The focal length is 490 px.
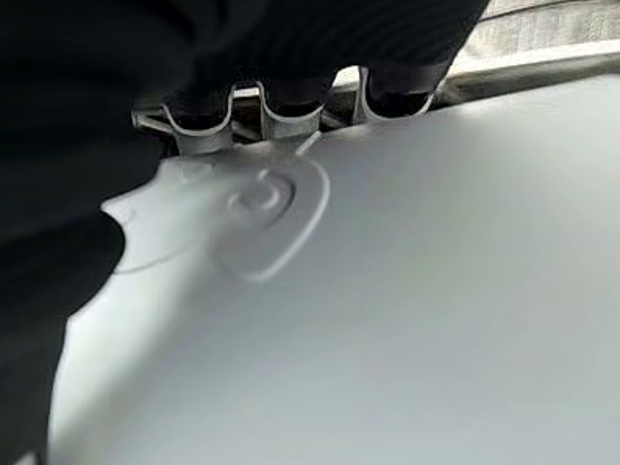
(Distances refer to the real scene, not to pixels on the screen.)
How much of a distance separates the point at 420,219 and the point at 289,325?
3.5 centimetres

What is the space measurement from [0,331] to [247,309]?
4.5cm

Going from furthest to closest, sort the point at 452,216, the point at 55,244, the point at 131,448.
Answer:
the point at 452,216
the point at 131,448
the point at 55,244

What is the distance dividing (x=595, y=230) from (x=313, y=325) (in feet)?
0.162

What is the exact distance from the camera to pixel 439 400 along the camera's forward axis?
8.2 centimetres

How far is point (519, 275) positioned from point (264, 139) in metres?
0.076

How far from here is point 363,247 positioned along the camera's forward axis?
105 mm

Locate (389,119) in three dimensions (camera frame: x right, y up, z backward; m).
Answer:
(0.020, 0.029, -0.130)

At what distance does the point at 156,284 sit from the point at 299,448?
0.138ft

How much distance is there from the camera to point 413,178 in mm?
109

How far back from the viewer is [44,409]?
0.069 metres

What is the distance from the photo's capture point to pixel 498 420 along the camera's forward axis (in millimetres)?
80

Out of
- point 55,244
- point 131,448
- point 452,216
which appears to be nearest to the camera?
point 55,244

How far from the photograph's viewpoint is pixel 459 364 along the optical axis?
0.086m

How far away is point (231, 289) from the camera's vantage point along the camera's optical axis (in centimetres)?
9.6

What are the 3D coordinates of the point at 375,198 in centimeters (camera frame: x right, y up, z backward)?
(1.4, 0.7, -11.0)

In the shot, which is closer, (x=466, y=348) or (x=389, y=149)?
(x=466, y=348)

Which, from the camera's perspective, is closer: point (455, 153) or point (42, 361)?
point (42, 361)

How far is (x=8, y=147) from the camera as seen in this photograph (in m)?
0.050

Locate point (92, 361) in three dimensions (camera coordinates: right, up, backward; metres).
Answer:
(-0.042, -0.025, -0.091)

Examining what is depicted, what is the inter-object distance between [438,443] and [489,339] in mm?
20

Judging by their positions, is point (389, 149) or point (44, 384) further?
point (389, 149)

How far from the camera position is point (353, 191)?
113 millimetres
